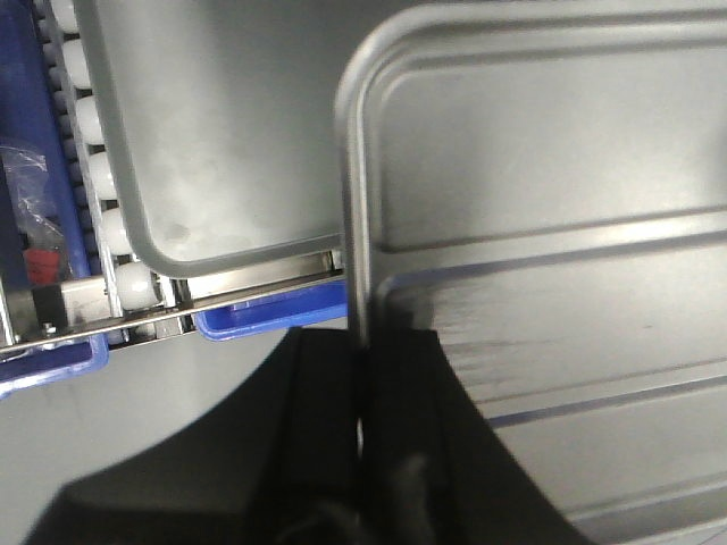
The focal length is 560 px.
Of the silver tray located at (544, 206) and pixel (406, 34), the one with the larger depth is the silver tray located at (544, 206).
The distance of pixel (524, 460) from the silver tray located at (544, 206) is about seven centimetres.
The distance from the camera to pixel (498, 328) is fourteen centimetres.
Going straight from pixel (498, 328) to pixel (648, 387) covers five centimetres.
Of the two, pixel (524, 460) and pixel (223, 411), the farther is pixel (524, 460).
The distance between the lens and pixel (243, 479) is six centimetres.
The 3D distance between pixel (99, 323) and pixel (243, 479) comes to thirty-four centimetres.
